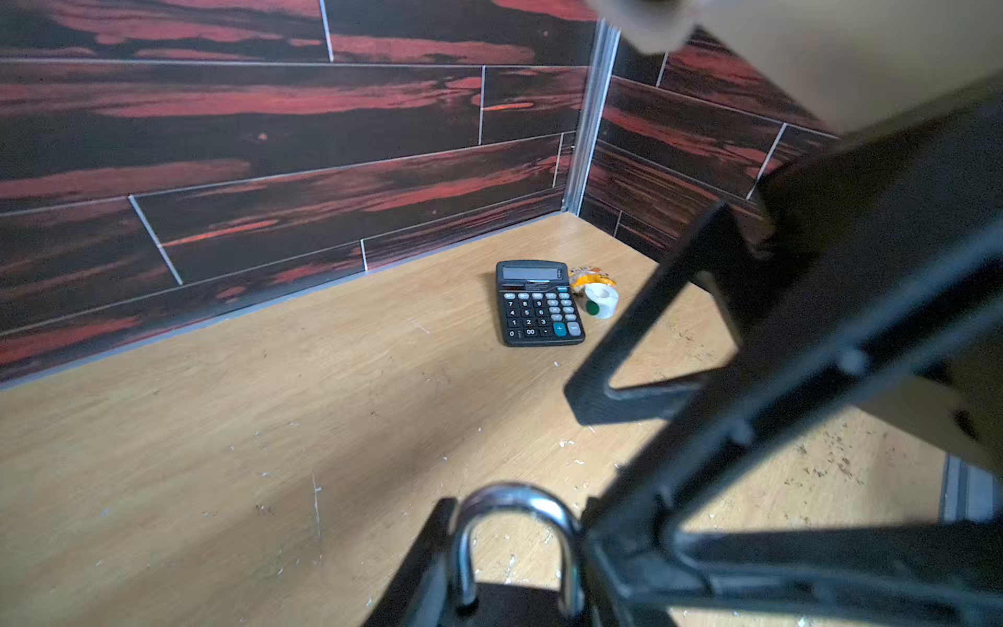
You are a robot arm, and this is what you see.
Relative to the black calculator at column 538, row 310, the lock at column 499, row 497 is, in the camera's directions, 3.4 centimeters to the left, 4.8 centimeters down and 44.2 centimeters back.
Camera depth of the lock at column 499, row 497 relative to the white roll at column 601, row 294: closer.
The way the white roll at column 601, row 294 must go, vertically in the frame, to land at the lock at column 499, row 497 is down.
